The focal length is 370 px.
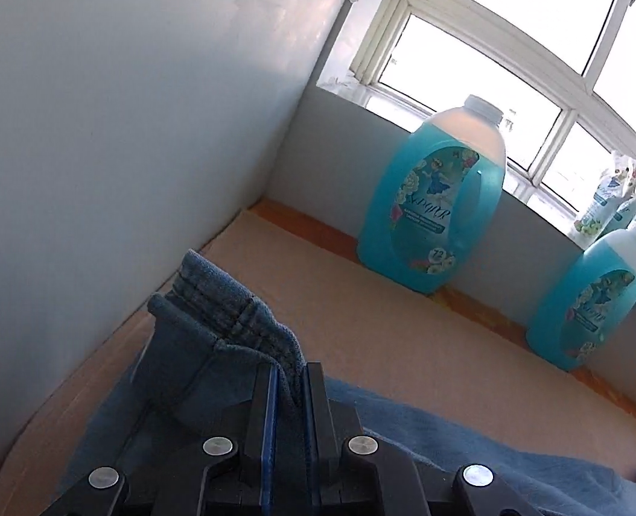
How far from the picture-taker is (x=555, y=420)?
1.404 ft

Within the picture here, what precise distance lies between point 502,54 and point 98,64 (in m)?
1.278

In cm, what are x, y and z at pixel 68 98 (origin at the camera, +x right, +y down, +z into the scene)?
(-8.7, -5.9, 10.2)

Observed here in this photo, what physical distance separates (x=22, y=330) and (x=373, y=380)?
30.2 cm

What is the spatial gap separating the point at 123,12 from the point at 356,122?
0.445 metres

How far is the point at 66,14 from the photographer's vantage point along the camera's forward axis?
0.242 ft

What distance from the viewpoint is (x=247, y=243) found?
17.32 inches

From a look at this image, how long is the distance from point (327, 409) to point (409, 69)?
4.234 feet

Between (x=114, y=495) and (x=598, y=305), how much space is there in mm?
639

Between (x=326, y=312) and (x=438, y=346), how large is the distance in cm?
15.9

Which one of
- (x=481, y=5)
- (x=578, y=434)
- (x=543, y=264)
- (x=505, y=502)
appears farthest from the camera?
(x=481, y=5)

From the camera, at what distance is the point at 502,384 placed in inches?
17.40

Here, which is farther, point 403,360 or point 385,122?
point 385,122

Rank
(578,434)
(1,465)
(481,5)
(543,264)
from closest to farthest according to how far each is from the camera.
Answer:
(1,465)
(578,434)
(543,264)
(481,5)

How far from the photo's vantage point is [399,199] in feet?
1.534

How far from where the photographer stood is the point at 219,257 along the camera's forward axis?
392 millimetres

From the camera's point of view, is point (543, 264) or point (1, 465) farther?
point (543, 264)

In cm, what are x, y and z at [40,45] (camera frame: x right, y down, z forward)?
(-7.9, -6.5, 7.2)

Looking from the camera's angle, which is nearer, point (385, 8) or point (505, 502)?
point (505, 502)

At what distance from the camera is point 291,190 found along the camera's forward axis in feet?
1.902

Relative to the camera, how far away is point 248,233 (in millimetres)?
457

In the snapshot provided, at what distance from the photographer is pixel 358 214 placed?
57.4cm

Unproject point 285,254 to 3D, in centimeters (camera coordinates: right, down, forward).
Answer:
(-4.0, -0.5, 45.8)
